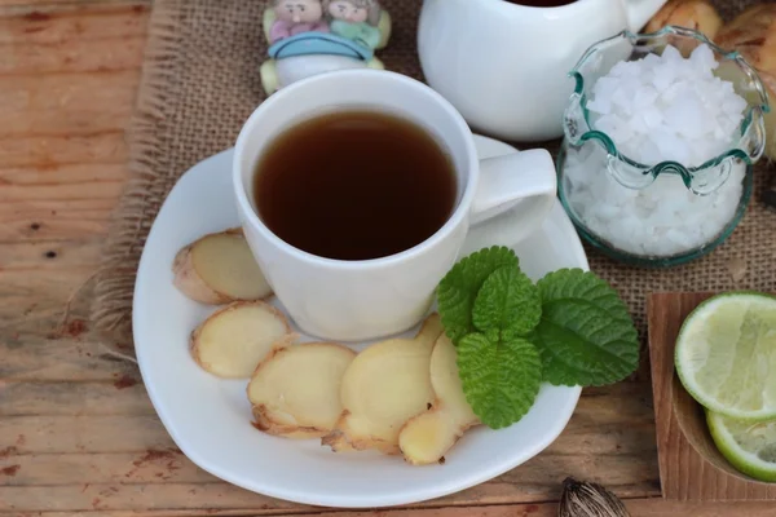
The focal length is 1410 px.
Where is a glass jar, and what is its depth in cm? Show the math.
Location: (665, 185)
Edge pixels: (642, 265), (673, 27)
Size in the image = √((673 - 642)² + (265 - 27)²) = 240 px
Real size ≈ 9.1 cm
Distance = focal length · real size / size in the image = 1410 · 9.1 / 240 = 53.5 cm
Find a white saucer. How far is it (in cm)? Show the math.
Location: (226, 405)
Edge pixels: (133, 327), (549, 443)
Size in the image = √((549 - 133)² + (443 - 327)²) = 432 px
Real size ≈ 14.8 cm
Distance = focal length · real size / size in the image = 1410 · 14.8 / 432 = 48.3 cm
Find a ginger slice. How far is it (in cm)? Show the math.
Location: (384, 392)
Edge pixels: (339, 451), (437, 314)
Size in the image = √((437 - 339)² + (451 - 314)²) = 168 px
Real size ≈ 5.8 cm
Distance = focal length · real size / size in the image = 1410 · 5.8 / 168 = 48.7 cm
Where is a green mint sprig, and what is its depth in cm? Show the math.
Location: (530, 332)
Edge pixels: (442, 319), (636, 348)
Size in the image = √((636 - 442)² + (348 - 319)²) = 196 px
Real size ≈ 6.7 cm
Distance = focal length · real size / size in the image = 1410 · 6.7 / 196 = 48.2 cm
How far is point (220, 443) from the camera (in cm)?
48.1
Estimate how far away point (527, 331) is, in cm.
48.8
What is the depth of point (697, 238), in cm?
53.8
